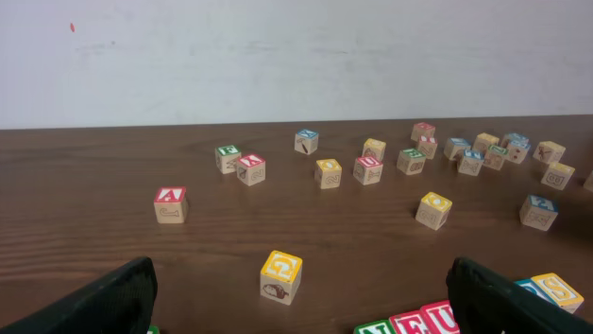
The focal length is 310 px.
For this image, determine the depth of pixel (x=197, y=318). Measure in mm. 258 millimeters.
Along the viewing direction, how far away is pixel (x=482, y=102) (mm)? 717 millimeters.
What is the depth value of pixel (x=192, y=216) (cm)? 36.8 centimeters.
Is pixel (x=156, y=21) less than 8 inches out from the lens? Nope.
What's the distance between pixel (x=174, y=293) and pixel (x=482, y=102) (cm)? 75.5 centimeters.
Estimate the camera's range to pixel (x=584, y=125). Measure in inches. 28.8 inches.
